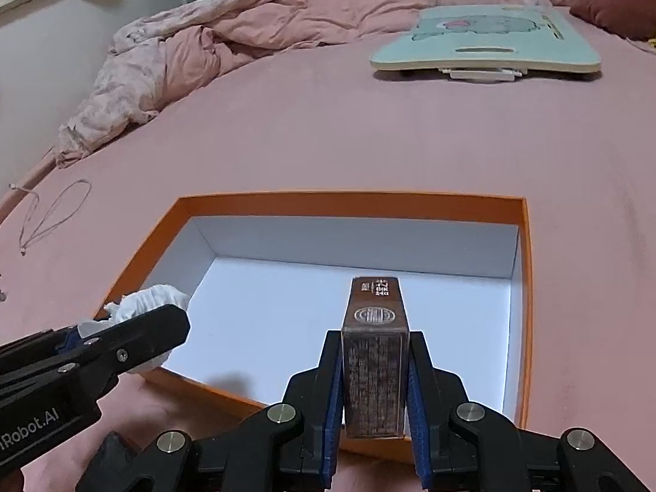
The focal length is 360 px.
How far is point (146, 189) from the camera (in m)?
0.446
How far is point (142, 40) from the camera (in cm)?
79.8
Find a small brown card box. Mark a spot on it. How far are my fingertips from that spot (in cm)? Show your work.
Where the fingertips would meet: at (373, 351), depth ≈ 12.9 cm
Small brown card box: at (376, 358), depth ≈ 10.4 cm
Ahead = object depth − fingertip depth = 10.4 − 12.9 = -2.5 cm
Right of the fingertips ≈ 0.0 cm
Down from the fingertips ≈ -0.5 cm
Distance = √(ahead² + right² + down²) = √((-2.5)² + 0.0² + (-0.5)²) = 2.5 cm
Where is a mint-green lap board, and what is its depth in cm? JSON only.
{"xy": [484, 45], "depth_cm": 51.3}
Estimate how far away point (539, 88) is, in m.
0.422
